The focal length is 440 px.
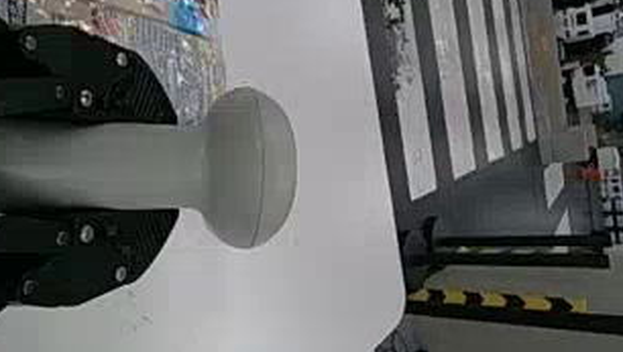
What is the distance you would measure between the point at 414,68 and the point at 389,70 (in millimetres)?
351

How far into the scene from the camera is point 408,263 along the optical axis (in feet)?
7.436

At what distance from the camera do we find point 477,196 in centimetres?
342.0

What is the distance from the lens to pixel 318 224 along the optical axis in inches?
17.86

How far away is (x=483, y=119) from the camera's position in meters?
3.749

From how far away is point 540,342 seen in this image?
2.009 meters

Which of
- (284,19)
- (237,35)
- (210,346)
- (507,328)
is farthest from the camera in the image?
(507,328)

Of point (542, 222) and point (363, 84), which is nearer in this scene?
point (363, 84)

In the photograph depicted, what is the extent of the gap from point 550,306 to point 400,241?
2.401 feet

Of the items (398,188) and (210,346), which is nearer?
(210,346)

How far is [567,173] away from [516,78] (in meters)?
3.751

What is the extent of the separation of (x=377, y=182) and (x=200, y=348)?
1.028 feet

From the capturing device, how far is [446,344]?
7.433ft

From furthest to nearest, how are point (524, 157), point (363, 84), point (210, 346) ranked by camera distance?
1. point (524, 157)
2. point (363, 84)
3. point (210, 346)

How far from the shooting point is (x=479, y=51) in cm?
385.0

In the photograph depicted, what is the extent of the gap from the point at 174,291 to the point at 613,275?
239.7cm

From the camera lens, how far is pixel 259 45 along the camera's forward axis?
15.88 inches

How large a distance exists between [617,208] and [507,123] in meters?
9.634

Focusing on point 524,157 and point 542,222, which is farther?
point 542,222

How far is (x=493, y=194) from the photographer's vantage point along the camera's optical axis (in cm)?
382.4

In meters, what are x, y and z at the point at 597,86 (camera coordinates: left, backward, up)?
(-5.060, -7.692, 1.587)

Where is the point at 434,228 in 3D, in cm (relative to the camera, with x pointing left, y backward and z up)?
(-73.6, -265.1, -31.6)

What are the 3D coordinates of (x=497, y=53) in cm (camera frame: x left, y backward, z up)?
(-188.6, -441.8, 123.9)
